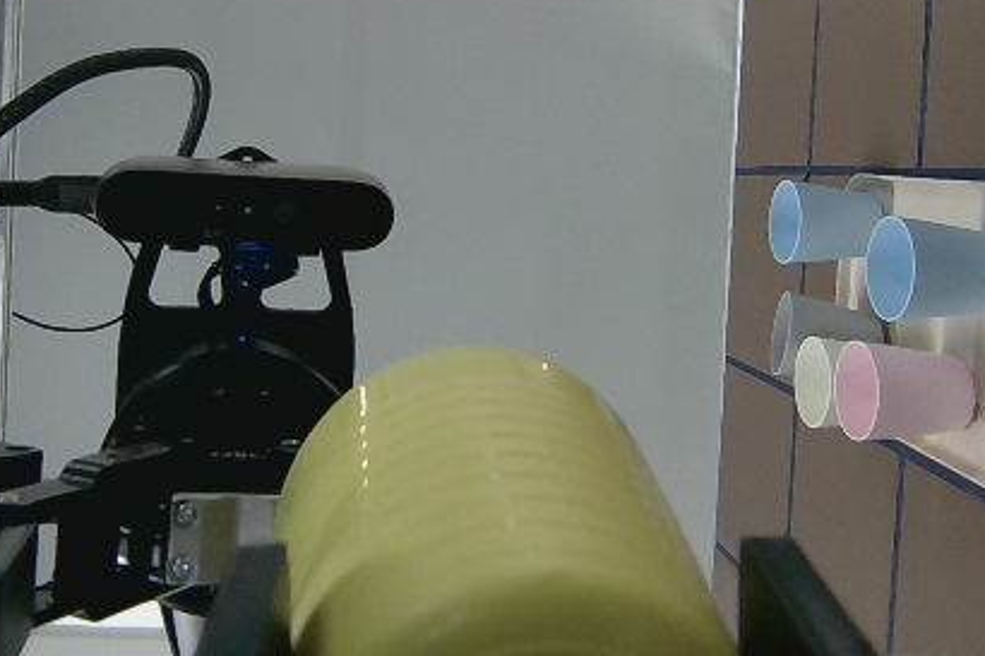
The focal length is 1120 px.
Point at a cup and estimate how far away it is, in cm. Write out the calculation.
Location: (894, 392)
Edges: (904, 349), (904, 438)
Span in the image = 438 - 349 = 89 px
True span ≈ 6.6 cm
Distance from the camera = focal length * true span / span in the image = 1120 * 6.6 / 89 = 83.1 cm
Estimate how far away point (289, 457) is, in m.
0.287
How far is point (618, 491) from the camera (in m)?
0.146
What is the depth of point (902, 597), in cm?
94.6
